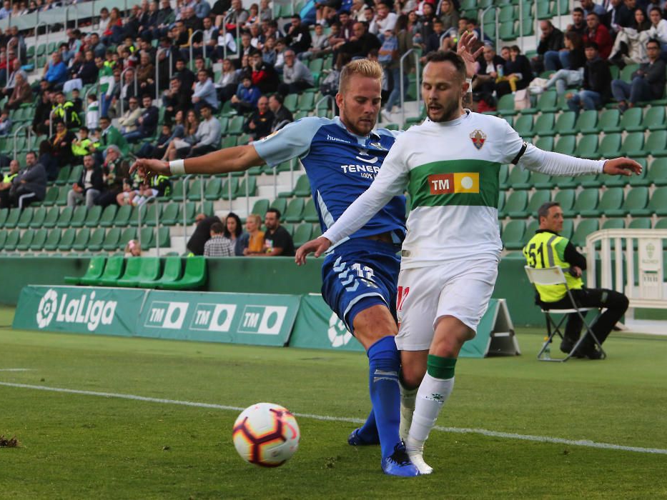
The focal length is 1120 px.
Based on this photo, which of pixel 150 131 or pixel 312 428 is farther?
pixel 150 131

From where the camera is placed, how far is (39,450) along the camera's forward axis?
6.41 metres

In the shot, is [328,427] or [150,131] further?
[150,131]

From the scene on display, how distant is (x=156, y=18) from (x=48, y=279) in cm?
1061

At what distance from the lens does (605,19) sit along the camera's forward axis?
20138 mm

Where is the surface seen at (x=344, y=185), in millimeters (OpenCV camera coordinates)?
(62, -371, 6426)

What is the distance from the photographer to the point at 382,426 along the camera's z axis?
5687 mm

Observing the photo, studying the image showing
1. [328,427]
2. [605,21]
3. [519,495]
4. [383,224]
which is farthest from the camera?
[605,21]

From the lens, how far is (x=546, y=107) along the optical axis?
20516 mm

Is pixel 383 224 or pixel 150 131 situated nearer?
pixel 383 224

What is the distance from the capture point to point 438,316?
5541mm

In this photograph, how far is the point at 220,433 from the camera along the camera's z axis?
711cm

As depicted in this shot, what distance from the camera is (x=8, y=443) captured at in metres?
6.53

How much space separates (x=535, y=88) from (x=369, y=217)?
1582 cm

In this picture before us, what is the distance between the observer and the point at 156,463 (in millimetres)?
5965

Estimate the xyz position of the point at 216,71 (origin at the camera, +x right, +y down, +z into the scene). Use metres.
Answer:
(-2.98, -4.56, 28.64)

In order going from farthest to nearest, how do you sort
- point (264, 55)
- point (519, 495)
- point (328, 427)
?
point (264, 55) > point (328, 427) > point (519, 495)

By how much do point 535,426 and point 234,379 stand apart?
13.2 feet

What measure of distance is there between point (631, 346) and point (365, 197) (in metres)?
9.18

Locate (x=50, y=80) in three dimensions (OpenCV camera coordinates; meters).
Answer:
(-8.36, -5.02, 33.09)

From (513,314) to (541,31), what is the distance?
723 cm

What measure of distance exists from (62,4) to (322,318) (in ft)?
88.7

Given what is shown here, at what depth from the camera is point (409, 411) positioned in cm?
605
